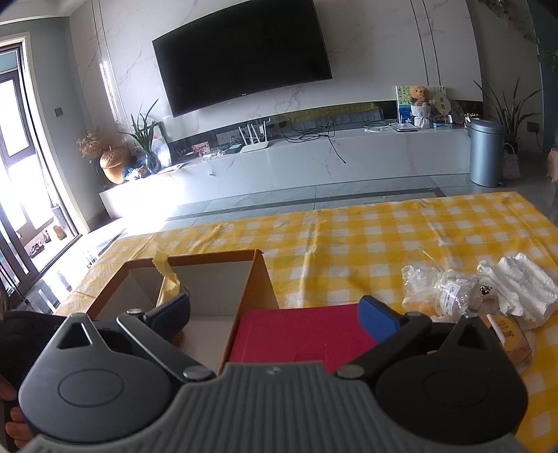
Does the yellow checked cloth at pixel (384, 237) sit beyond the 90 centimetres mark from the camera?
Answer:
No
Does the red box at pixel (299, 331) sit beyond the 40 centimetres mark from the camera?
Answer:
No
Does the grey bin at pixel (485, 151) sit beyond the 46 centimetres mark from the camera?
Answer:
Yes
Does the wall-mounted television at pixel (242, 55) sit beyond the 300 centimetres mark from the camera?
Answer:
No
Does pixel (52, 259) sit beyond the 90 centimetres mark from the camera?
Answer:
Yes
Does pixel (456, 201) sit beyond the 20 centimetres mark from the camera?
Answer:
Yes
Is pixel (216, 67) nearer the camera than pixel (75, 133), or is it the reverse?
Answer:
Pixel (216, 67)
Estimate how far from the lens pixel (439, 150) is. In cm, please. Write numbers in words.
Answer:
One hundred thirty-seven centimetres
